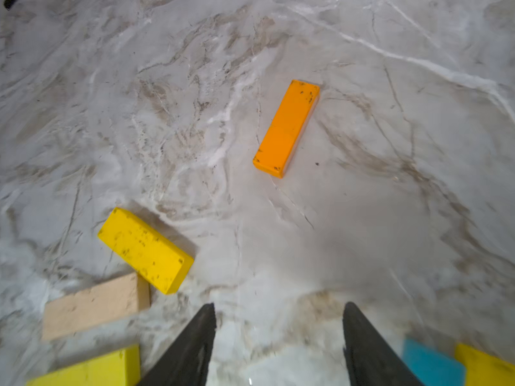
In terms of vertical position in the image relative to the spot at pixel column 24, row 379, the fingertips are further up.
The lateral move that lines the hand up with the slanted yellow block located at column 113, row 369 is 12.5 cm to the left.
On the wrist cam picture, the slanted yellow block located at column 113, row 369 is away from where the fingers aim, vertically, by 9.5 cm down.
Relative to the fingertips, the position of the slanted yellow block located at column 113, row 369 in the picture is lower.
